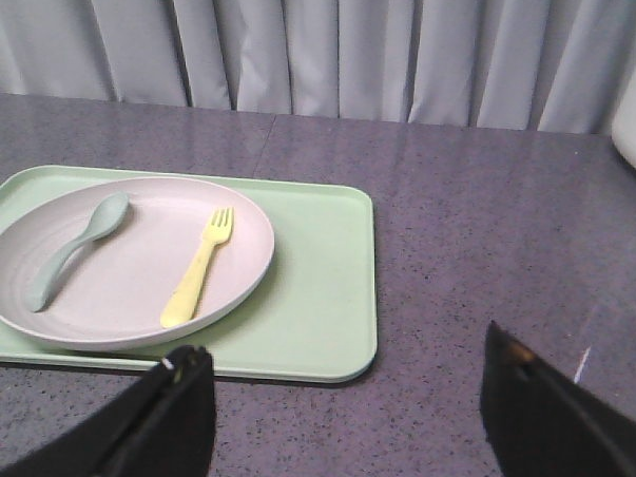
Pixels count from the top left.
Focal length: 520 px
gap between jaw tips and the fork?

Roughly 12.2 inches.

Can you tell me the distance from the gripper's fingers to the green tray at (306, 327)?

Roughly 11.4 inches.

Compute the distance along the gripper's forward axis from the finger tips to the plate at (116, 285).

Roughly 11.2 inches.

My fingers vs the plate: how far apart, left to right?

Left 7.2 inches.

